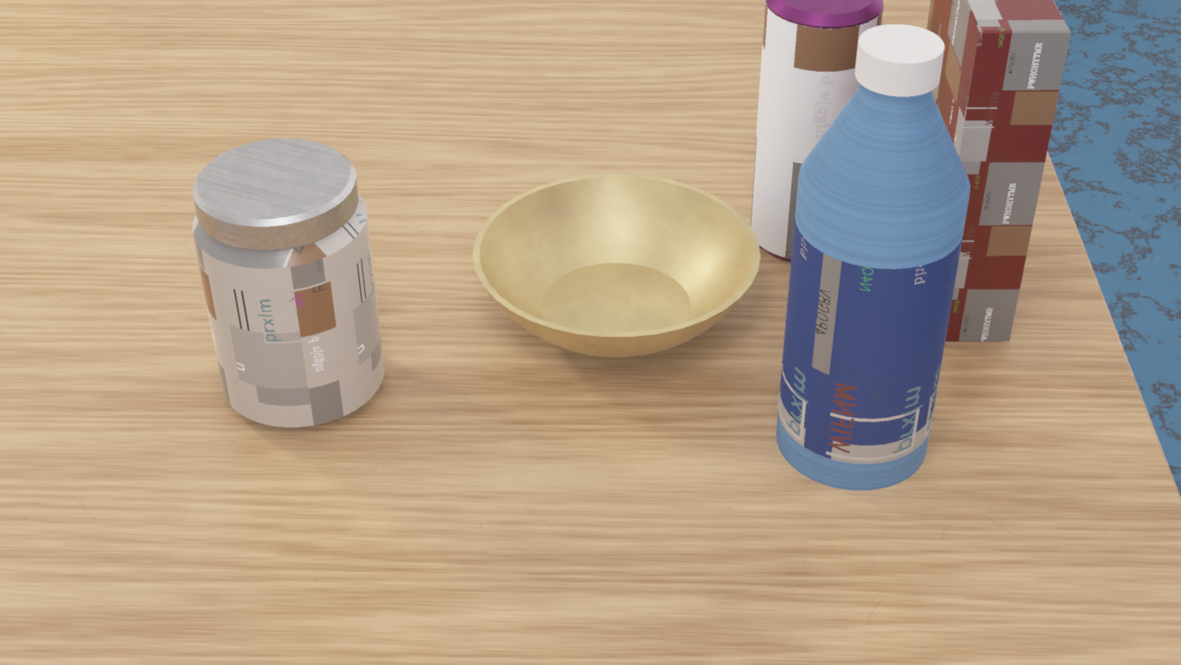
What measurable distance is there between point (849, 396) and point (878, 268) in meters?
0.062

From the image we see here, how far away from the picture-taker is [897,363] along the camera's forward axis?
603 mm

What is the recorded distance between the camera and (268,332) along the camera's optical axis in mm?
636

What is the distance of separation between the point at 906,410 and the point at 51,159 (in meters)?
0.496

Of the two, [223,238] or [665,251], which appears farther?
[665,251]

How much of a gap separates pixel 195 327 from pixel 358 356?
0.113 metres

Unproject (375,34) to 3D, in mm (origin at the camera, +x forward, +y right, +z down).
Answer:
(970, -133, -185)

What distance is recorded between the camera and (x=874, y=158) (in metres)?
0.561

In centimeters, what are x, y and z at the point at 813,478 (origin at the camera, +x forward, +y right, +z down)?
(64.7, 9.2, 6.0)

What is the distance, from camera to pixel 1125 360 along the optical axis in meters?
0.709

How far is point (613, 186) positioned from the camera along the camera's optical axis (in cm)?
76.8

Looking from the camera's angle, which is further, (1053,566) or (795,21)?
(795,21)

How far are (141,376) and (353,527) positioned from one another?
0.144 m

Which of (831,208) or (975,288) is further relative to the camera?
(975,288)

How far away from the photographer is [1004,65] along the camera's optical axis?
63.4cm

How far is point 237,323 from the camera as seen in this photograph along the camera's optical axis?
0.638 m

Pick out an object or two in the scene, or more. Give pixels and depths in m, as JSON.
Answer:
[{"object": "bottle", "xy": [872, 273], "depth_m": 0.577}, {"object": "bowl", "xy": [616, 262], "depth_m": 0.765}]

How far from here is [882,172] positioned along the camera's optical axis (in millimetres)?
560
